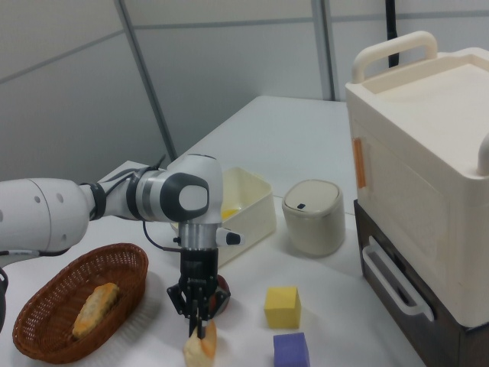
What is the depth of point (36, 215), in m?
0.594
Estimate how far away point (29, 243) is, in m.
0.593
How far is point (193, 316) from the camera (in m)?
0.924
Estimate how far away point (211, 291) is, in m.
0.900
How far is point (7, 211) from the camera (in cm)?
57.0
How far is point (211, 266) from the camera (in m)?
0.895
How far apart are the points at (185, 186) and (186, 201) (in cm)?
2.5
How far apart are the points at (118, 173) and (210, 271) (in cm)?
25.6
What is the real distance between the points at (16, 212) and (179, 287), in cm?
42.4
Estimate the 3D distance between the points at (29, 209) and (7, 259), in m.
0.068
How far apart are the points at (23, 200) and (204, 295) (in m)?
0.423
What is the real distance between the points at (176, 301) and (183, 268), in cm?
8.0
